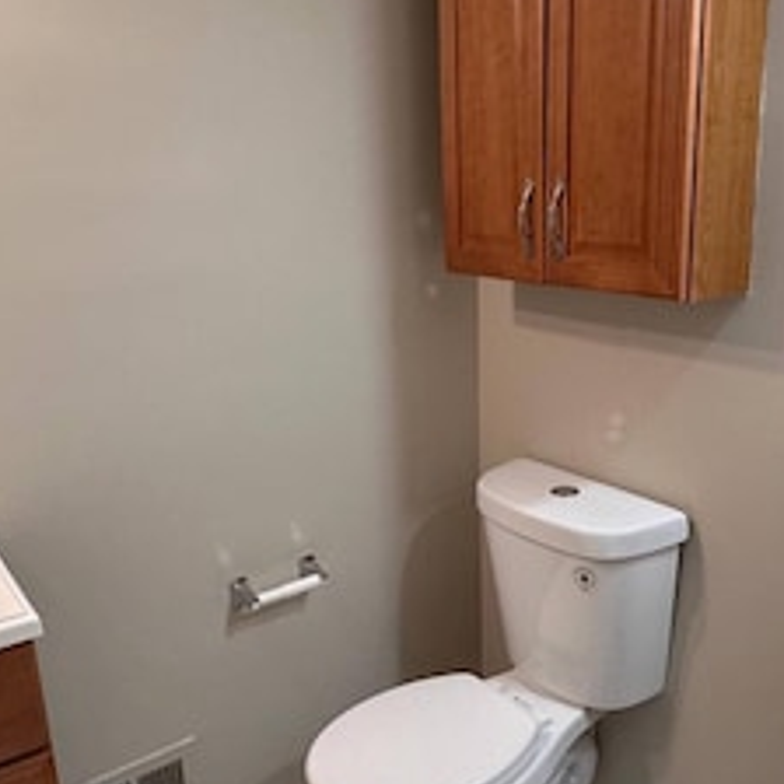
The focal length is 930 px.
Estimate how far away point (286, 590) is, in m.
1.843
